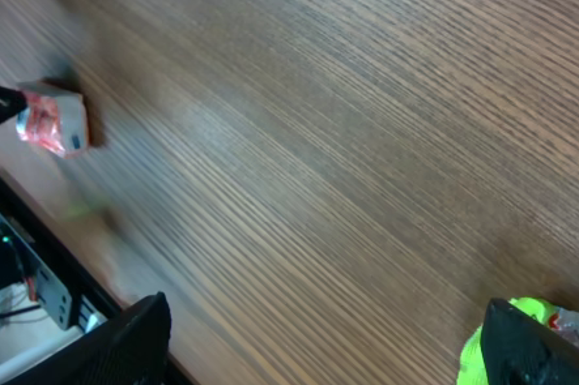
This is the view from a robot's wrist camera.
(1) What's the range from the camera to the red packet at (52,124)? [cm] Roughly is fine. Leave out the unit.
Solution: 34
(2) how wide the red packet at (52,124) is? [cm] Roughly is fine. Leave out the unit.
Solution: 6
